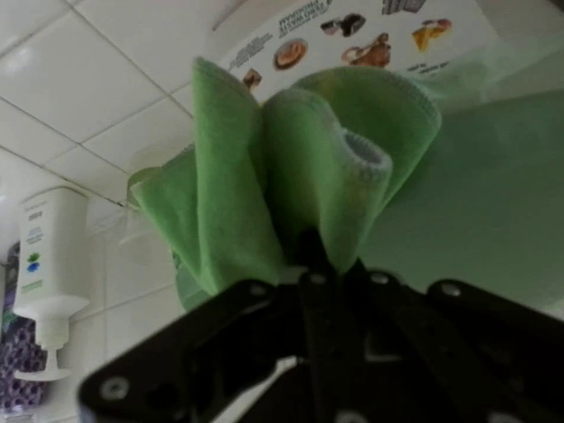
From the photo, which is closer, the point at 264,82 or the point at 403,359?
the point at 403,359

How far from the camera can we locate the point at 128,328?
0.49 metres

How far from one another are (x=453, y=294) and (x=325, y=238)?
43 mm

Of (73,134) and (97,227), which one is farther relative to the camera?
(97,227)

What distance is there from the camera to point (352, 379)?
0.08 m

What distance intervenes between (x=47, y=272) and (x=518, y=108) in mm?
425

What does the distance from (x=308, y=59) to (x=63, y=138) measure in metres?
0.28

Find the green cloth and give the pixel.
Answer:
(235, 194)

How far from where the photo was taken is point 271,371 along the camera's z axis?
0.12 meters

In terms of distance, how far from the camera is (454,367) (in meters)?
0.09

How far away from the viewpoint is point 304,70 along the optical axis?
9.82 inches

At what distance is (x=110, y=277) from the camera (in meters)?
0.53

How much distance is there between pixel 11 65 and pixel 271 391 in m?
0.35

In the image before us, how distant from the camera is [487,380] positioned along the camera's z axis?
0.267 feet

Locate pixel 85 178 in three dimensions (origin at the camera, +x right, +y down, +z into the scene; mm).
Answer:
(-221, -37, 469)

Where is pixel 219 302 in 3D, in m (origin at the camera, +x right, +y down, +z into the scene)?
(-0.017, 0.024, 0.113)

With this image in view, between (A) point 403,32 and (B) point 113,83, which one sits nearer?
(A) point 403,32

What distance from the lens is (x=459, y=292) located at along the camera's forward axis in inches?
4.82
